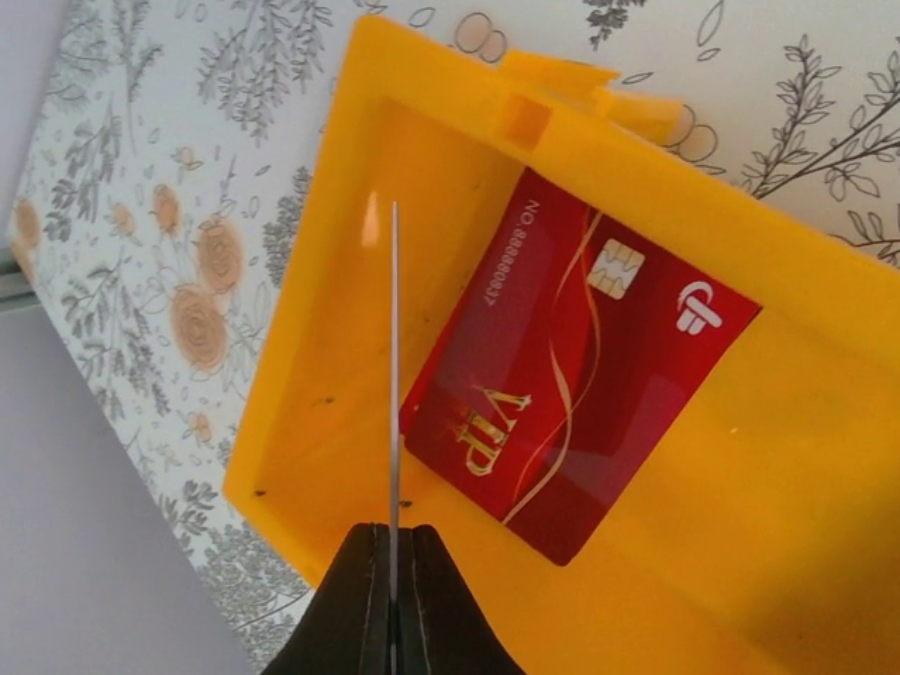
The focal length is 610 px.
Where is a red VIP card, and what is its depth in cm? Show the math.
Location: (590, 330)
Endpoints: (453, 313), (660, 436)
Apparent size = √((660 − 453)² + (436 − 313)²) = 241 px
Actual size ≈ 5.5 cm
Depth = focal length × actual size ÷ apparent size = 610 × 5.5 ÷ 241 = 13.9 cm
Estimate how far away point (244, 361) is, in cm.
26.7
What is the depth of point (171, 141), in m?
0.26
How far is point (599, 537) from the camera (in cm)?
17.3
